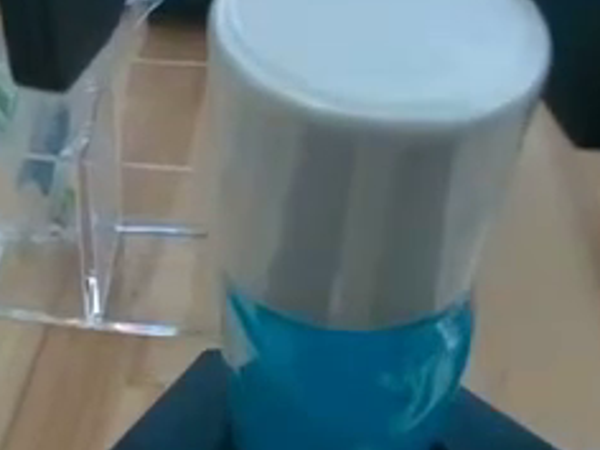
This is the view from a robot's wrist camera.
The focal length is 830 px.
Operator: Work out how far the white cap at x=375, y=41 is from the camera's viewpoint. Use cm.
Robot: 5.8cm.
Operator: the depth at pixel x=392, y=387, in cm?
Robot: 6.9cm.
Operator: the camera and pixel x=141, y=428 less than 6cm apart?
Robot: Nope.
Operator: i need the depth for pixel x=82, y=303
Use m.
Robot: 0.315m.
